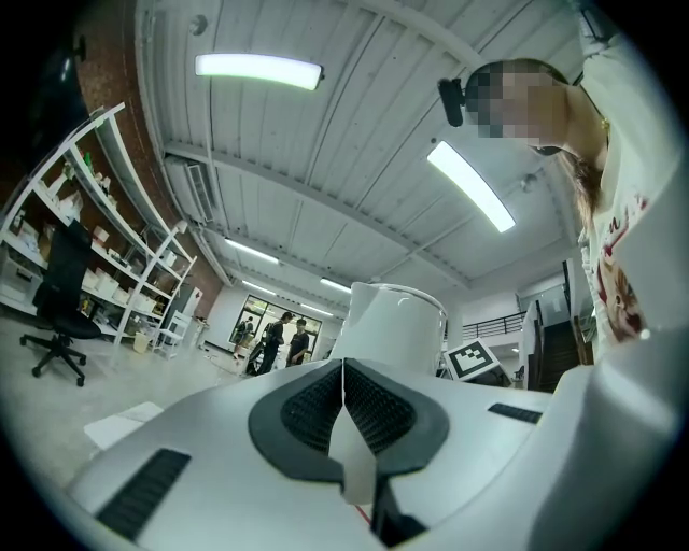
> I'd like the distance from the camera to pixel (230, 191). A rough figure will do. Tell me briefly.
Looks like 2.4 m.
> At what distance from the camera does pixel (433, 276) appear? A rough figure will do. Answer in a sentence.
Pixel (433, 276) sits about 3.2 m away.
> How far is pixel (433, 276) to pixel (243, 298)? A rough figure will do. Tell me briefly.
About 6.5 m, straight-line.
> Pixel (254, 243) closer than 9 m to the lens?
Yep
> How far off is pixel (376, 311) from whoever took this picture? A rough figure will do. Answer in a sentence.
I'd say 0.2 m.
